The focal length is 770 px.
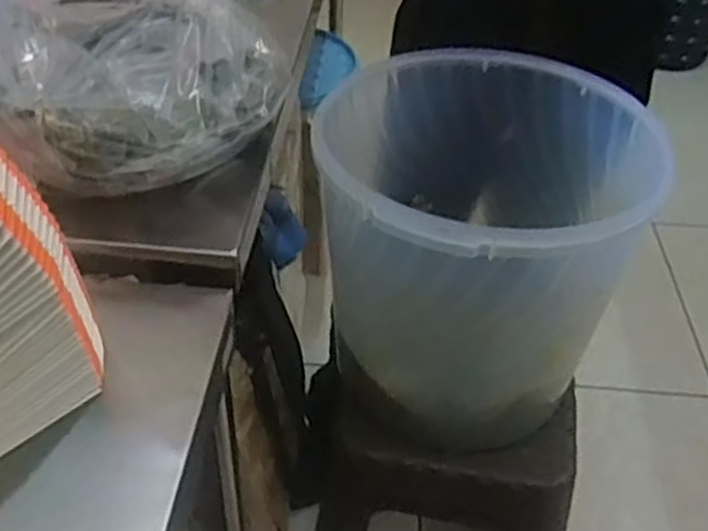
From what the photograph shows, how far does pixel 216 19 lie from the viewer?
707mm

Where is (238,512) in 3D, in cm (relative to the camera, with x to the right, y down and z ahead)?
(-13.8, 29.5, 91.4)

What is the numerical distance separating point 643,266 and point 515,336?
4.540 ft

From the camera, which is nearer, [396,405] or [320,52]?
[396,405]

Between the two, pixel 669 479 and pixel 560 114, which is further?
pixel 669 479

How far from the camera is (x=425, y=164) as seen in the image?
3.151ft

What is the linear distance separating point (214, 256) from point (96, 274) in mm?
94

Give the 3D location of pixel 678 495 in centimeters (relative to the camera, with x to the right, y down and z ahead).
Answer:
(59.8, 42.5, 142.5)

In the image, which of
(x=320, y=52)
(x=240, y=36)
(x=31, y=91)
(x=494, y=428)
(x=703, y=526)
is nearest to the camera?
(x=31, y=91)

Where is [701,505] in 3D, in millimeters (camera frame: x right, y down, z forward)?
(627, 434, 1396)

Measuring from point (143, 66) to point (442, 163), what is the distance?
16.73 inches

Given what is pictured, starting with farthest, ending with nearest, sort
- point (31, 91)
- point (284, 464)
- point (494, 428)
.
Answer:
point (284, 464) > point (494, 428) > point (31, 91)

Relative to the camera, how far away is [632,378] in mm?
1652

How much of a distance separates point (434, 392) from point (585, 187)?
0.956ft

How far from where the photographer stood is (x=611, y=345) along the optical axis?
166.6 centimetres

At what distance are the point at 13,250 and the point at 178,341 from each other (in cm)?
23.7

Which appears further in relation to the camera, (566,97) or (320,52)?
(320,52)

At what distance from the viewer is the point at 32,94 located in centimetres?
57.0

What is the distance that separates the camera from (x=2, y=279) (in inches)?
16.02

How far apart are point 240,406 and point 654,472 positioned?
96.0 centimetres

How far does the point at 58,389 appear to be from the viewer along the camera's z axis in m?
0.477

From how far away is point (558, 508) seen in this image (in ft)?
2.813

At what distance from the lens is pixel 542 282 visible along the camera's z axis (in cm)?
72.5
